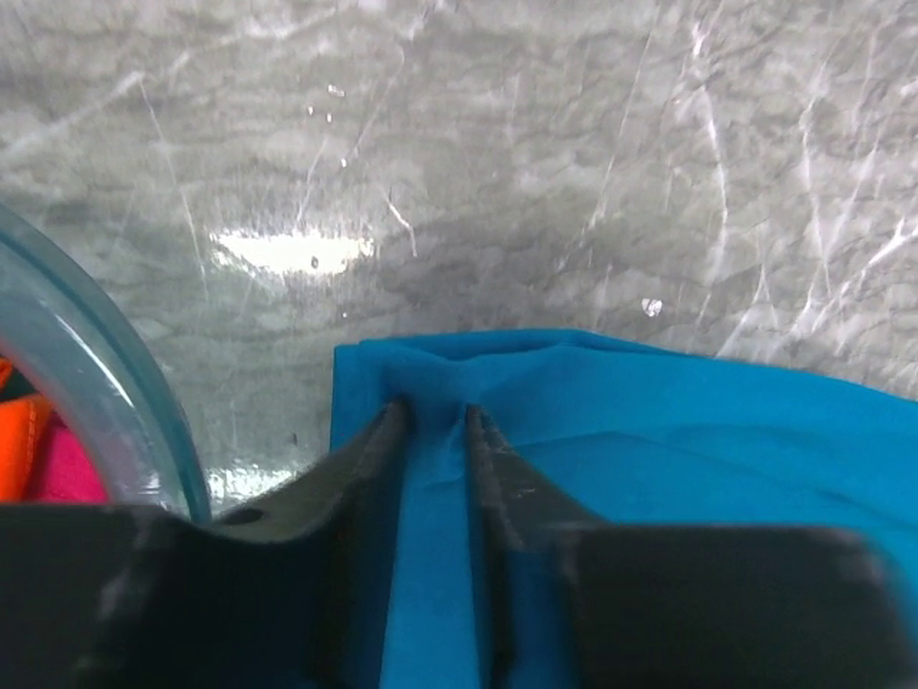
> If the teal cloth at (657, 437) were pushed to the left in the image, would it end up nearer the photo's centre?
yes
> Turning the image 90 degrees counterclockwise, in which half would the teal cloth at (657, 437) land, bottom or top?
top
